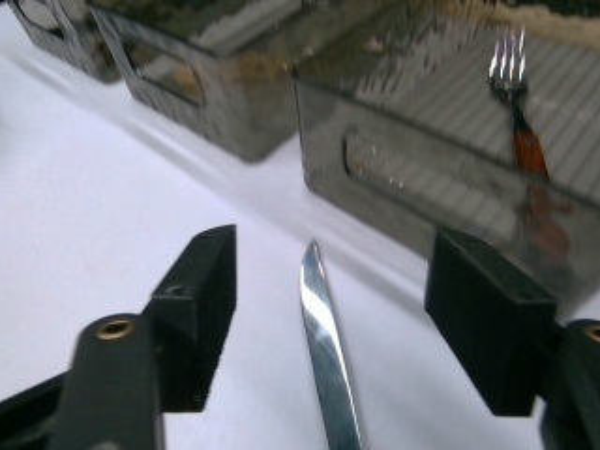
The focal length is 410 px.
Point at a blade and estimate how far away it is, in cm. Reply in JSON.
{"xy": [327, 345], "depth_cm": 18.2}
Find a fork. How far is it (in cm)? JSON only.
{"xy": [516, 100], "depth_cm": 27.6}
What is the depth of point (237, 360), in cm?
18.6
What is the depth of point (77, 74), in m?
0.372
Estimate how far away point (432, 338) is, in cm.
18.0
